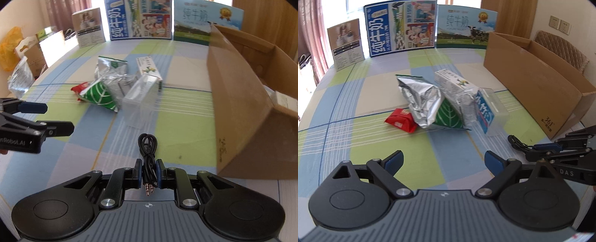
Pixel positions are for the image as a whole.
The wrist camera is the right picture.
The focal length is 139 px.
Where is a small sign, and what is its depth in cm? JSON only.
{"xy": [346, 44], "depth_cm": 36.3}
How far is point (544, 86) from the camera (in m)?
0.233
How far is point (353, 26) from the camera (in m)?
0.335
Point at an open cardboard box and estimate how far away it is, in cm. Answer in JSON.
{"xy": [530, 80], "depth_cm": 26.7}
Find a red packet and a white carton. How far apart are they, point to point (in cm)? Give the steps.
Red packet: at (401, 123), depth ≈ 24.1 cm
White carton: at (454, 84), depth ≈ 31.2 cm
Gap in the image plane ≈ 13.3 cm
Depth gap = 31.2 - 24.1 = 7.1 cm
Total distance = √(gap in the image plane² + depth gap²) = √(13.3² + 7.1²) = 15.1 cm
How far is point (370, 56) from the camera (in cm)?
46.5
